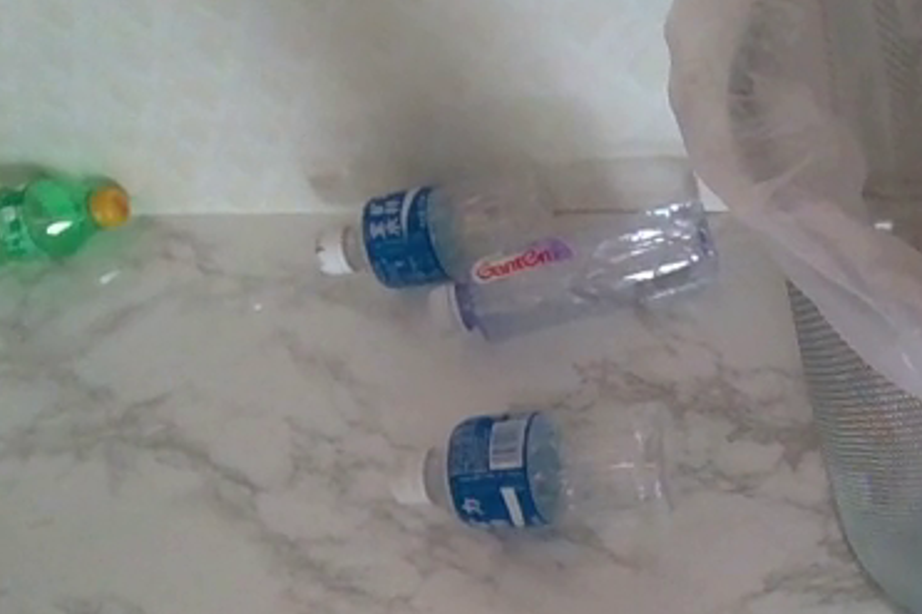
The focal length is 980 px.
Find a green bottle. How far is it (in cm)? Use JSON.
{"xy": [36, 217], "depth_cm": 76.3}
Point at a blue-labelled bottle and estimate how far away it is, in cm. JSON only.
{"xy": [533, 471], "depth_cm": 52.5}
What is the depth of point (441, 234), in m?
0.650
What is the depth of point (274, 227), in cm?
76.2
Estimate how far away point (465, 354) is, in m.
0.649
